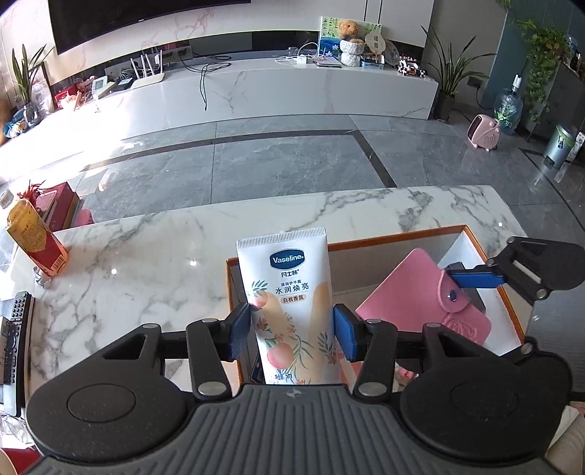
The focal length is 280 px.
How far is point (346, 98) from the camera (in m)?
1.263
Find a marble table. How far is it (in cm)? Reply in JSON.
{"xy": [146, 248], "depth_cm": 37.5}
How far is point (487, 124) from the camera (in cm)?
115.7
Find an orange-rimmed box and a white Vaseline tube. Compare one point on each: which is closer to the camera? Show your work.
Orange-rimmed box: pixel (464, 248), depth: about 27.6 cm
White Vaseline tube: pixel (289, 292), depth: about 12.7 cm
Compare the depths: 12.7 < 27.6
Answer: white Vaseline tube
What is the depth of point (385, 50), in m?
1.150
